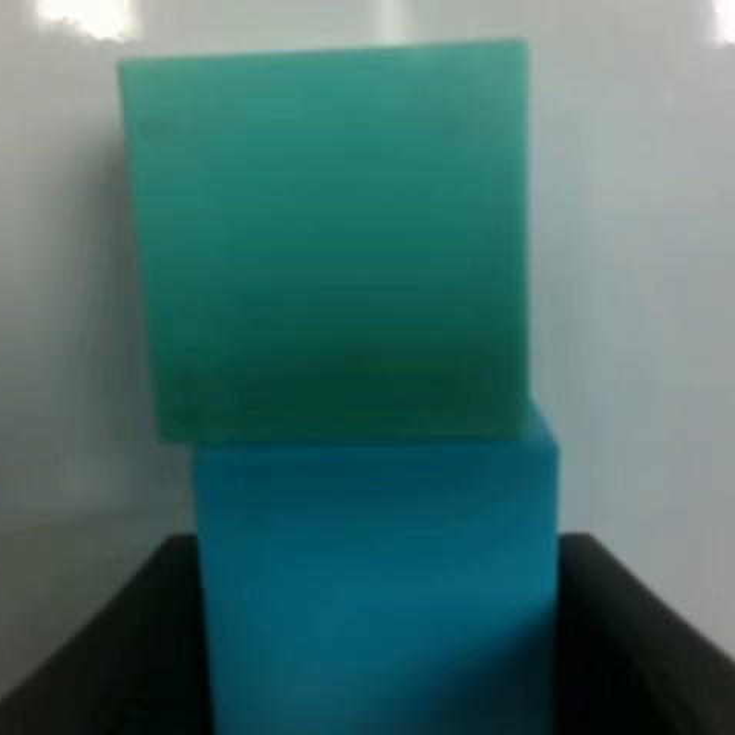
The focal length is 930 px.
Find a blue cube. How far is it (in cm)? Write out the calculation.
Pixel: (375, 582)
Edge pixels: (202, 582), (556, 582)
Span in the image = 556 − 202 = 354 px
Actual span ≈ 4.0 cm
Depth = focal length × actual span / span in the image = 930 × 4.0 / 354 = 10.5 cm
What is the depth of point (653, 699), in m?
0.084
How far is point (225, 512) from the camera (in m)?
0.102
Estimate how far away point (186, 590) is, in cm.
10.3
